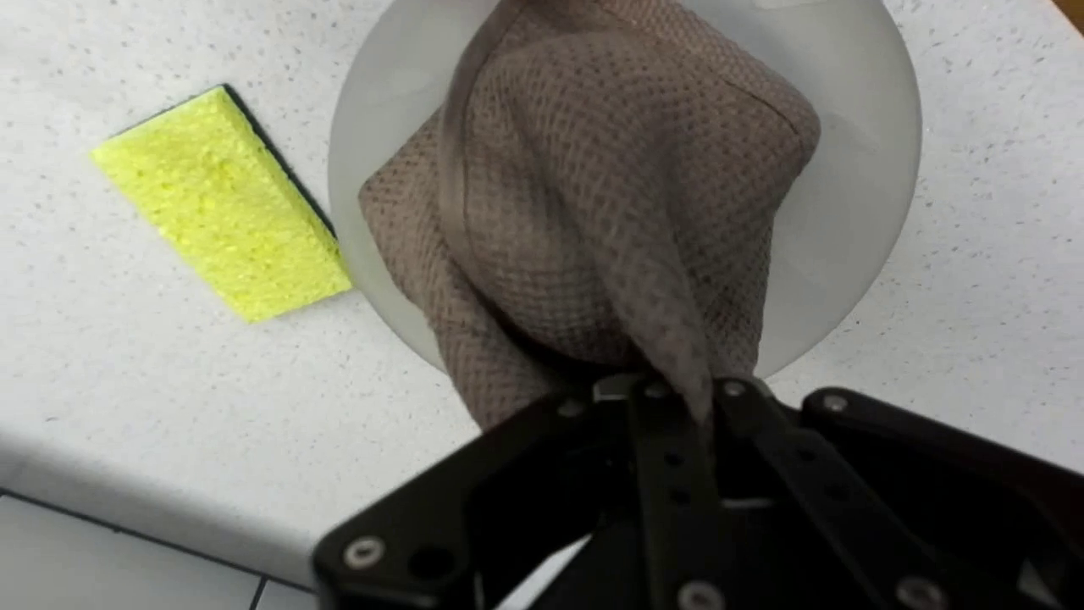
1. Along whichever side is longest, how long is the flat rectangular sponge, in millimetres? No need to be exact.
110 mm
2. From where this photo was taken, how far away is the flat rectangular sponge, in millimetres? No need to be exact.
297 mm
